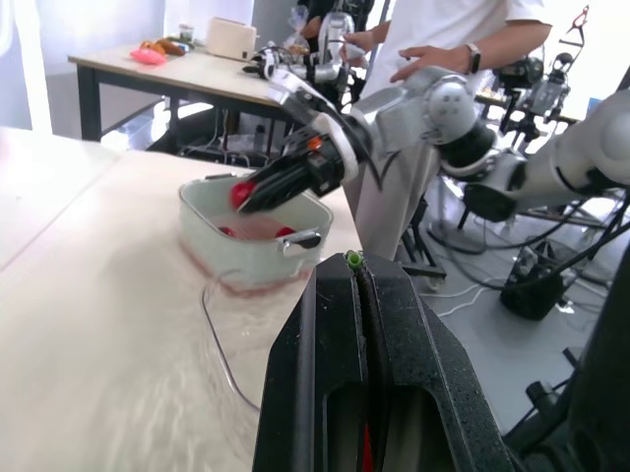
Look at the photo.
Pixel [397, 398] or pixel [297, 111]: which one is nearer the camera? Answer: Pixel [397, 398]
Find the depth of pixel [323, 137]. Answer: 365 mm
depth of pixel [272, 291] Answer: 417 mm
Camera-to-small handle at [300, 239] range? Answer: 386 mm
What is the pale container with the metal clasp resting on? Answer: It is resting on the white table in front.
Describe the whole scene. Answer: A robot arm with a dark gripper is holding something red over a pale container on a white table, while another dark gripper points in from the bottom of the view. Behind it, a person in a white shirt stands near a second table with various items on it. More robotic equipment and cables are around the room.
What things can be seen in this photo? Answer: There are robot arms, dark grippers, a pale container with red objects, tables, cables, a toaster-like box and a person in a white shirt.
